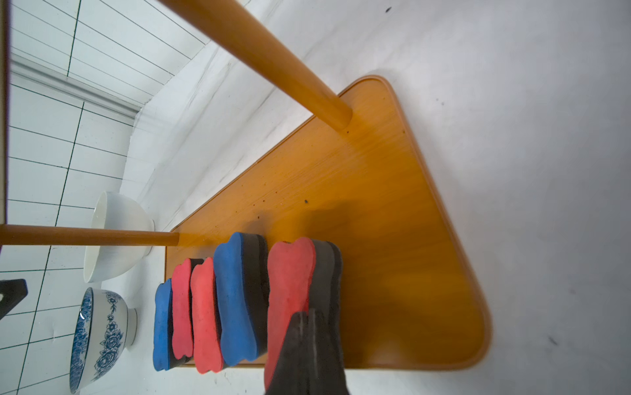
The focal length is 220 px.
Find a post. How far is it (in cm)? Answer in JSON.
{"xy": [226, 22], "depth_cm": 7.9}
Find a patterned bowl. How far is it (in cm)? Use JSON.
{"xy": [106, 321], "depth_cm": 28.8}
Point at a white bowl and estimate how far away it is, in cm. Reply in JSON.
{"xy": [119, 213], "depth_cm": 29.6}
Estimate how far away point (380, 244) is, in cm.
10.8
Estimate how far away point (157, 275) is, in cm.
31.0
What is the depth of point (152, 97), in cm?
50.3
